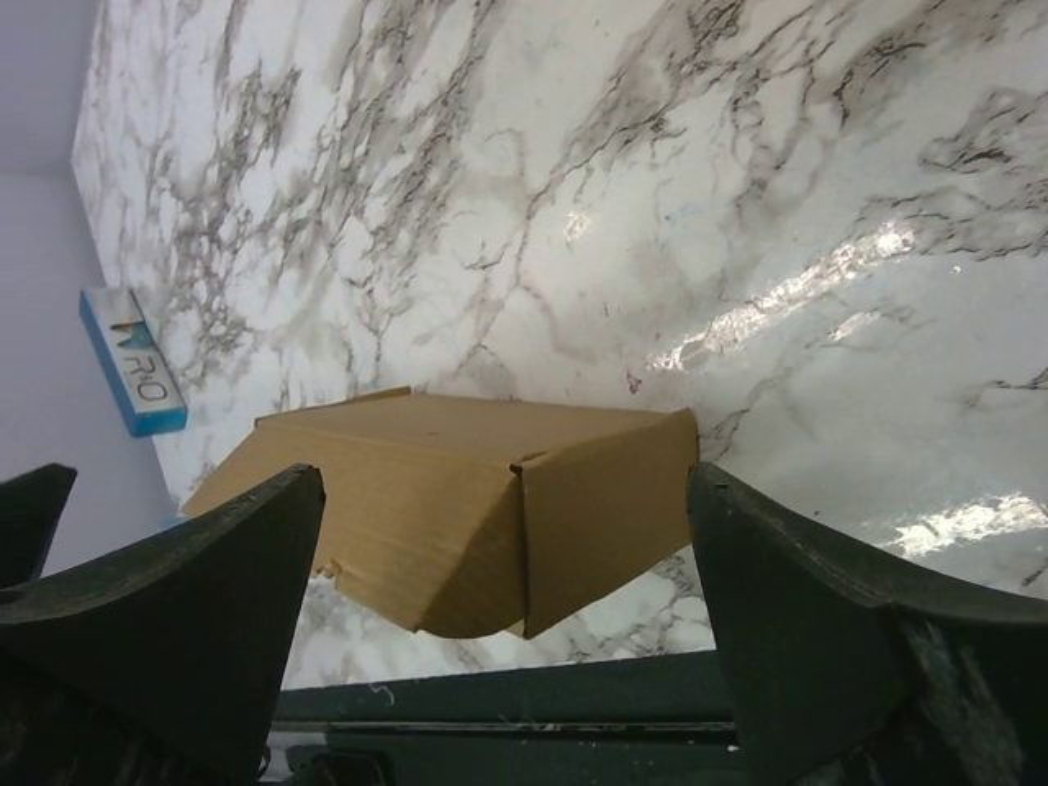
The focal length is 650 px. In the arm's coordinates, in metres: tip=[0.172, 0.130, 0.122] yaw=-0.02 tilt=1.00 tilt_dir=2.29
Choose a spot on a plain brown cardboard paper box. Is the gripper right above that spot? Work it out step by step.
Plain brown cardboard paper box: at (478, 516)
Spot straight below the gripper: (741, 407)
Offset right in the picture ≈ -0.018 m
Offset up in the picture ≈ -0.015 m
Picture right, in the arm's axes = (cos(yaw), sin(yaw)) = (cos(-0.02), sin(-0.02)) = (1.000, -0.020)
Picture up, in the arm's axes = (-sin(yaw), cos(yaw)) = (0.020, 1.000)
Move = offset right × picture right + offset up × picture up = -0.018 × (1.000, -0.020) + (-0.015) × (0.020, 1.000) = (-0.018, -0.015) m
New position = tip + move = (0.172, 0.130) + (-0.018, -0.015) = (0.154, 0.115) m
Length of the move = √((-0.018)² + (-0.015)²) = 0.023 m
Lined up (within 0.02 m)? 0.023 ≥ 0.02, so no
